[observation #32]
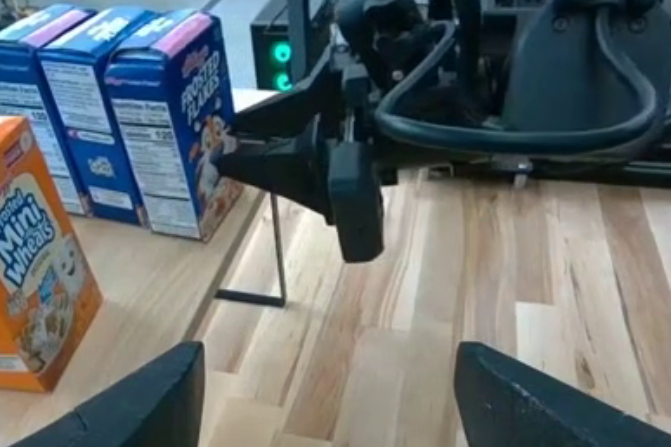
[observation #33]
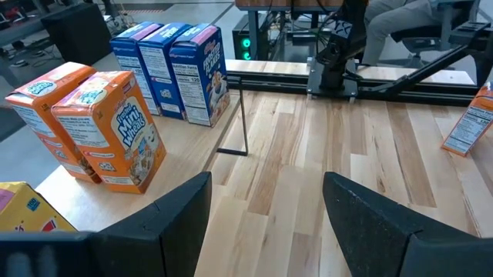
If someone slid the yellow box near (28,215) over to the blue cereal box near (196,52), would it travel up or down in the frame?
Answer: up
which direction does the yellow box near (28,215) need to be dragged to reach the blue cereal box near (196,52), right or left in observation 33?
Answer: right
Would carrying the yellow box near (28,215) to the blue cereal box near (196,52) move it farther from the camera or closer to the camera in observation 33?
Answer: farther
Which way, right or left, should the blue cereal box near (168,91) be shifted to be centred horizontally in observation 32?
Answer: right
